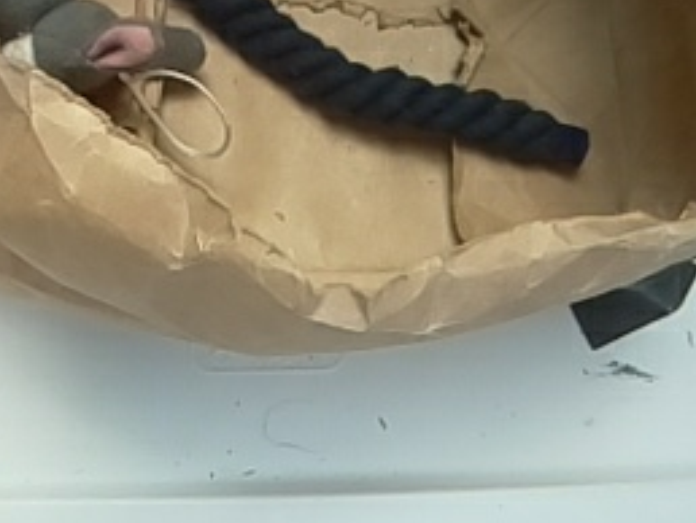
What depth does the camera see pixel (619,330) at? 314 mm.
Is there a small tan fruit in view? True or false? False.
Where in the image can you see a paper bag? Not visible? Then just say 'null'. (268,265)
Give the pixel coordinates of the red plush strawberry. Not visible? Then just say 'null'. null
